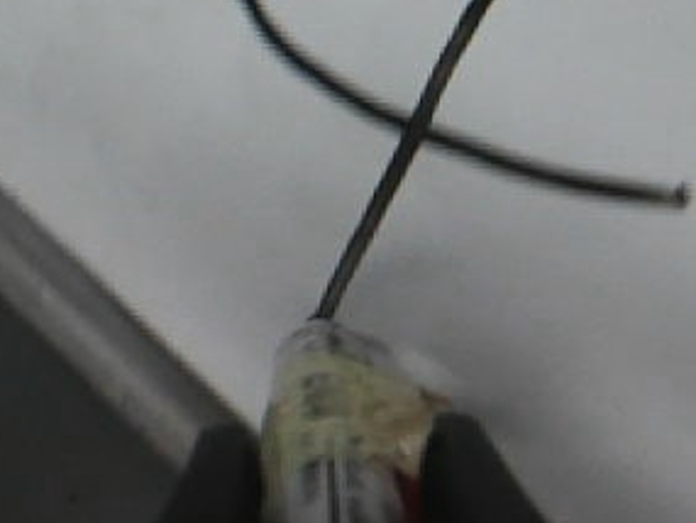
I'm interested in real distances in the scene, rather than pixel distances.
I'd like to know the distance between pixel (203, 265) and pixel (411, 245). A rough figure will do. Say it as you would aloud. forty-four millimetres
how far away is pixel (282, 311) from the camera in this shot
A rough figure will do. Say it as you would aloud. two hundred twelve millimetres
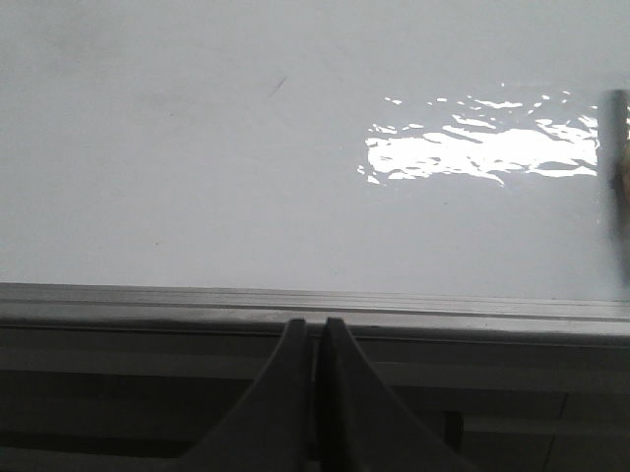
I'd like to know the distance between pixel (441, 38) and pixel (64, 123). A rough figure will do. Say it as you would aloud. two hundred thirty-nine millimetres
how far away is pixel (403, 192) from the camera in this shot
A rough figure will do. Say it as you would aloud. two hundred seventy-four millimetres
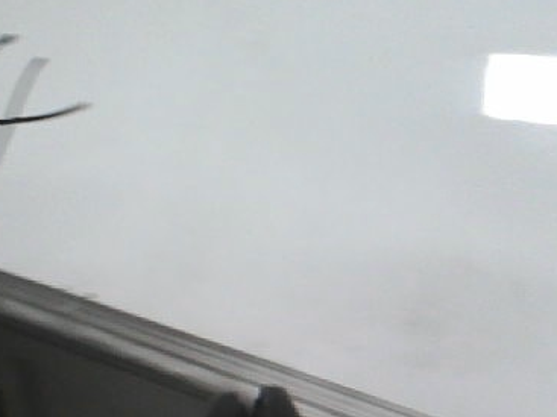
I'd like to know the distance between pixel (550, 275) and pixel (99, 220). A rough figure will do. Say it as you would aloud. one hundred ninety-one millimetres
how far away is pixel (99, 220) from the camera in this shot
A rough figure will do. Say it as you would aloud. three hundred thirty-five millimetres
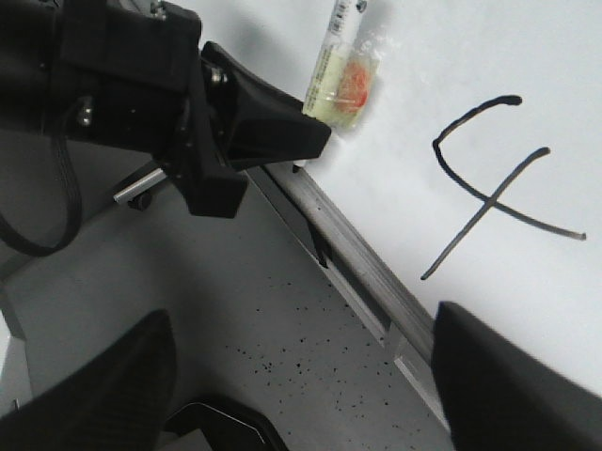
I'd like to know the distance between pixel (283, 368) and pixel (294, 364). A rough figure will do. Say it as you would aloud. thirty-one millimetres
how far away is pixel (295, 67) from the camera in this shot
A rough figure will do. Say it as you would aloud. three hundred five millimetres
